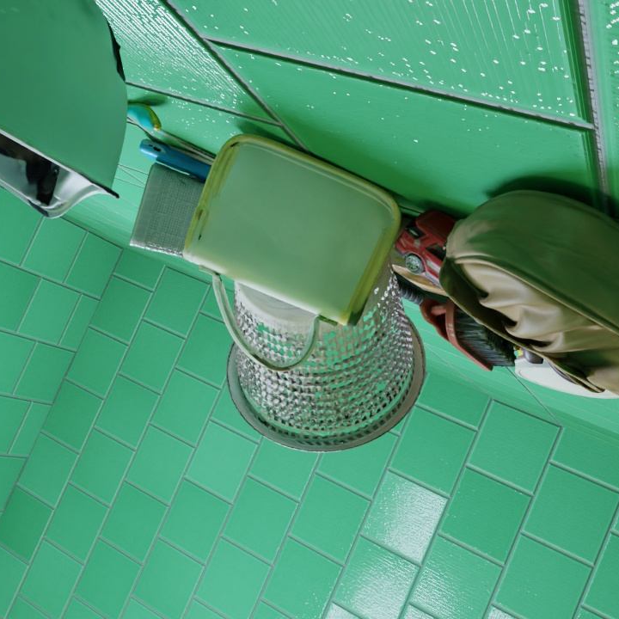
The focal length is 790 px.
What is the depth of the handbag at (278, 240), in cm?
67.6
